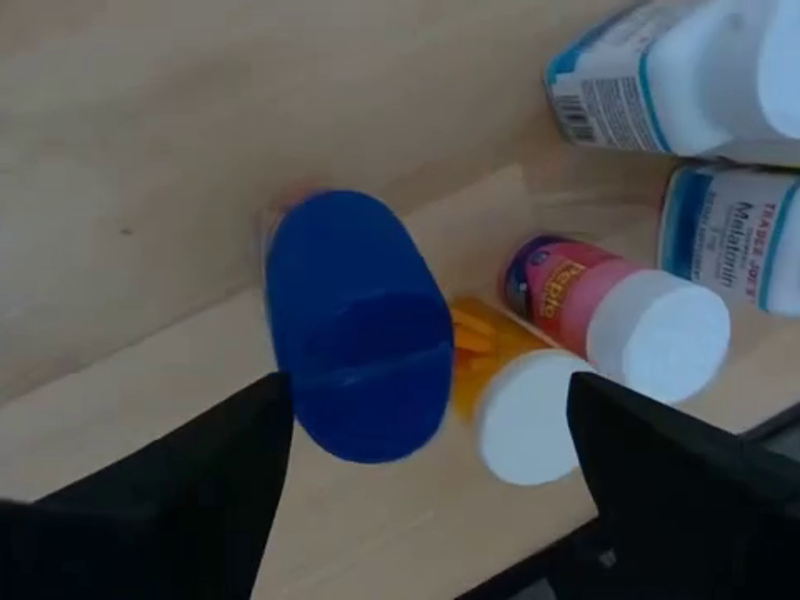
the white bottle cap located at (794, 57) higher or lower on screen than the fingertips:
Higher
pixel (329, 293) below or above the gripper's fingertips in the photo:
Above
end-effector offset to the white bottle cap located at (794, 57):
3.4 inches to the right, 2.6 inches up, 1.7 inches forward
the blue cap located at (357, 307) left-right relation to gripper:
Left
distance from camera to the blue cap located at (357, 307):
4.2 inches
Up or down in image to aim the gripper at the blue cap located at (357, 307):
Up
